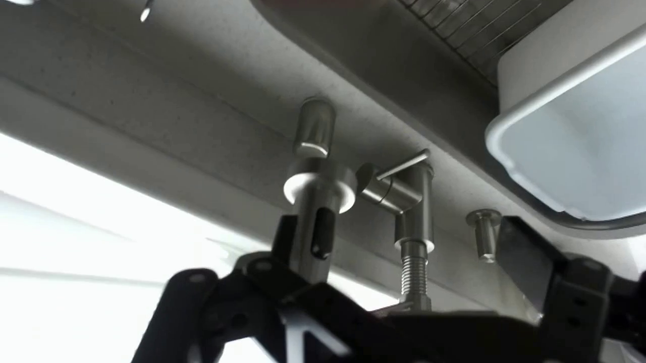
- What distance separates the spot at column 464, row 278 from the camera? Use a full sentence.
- The camera's distance to the spot at column 464, row 278 comes out to 60.5 cm.
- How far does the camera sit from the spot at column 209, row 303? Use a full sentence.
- The picture puts the spot at column 209, row 303 at a depth of 10.0 cm.
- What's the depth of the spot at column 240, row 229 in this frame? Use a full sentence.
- The depth of the spot at column 240, row 229 is 37.5 cm.
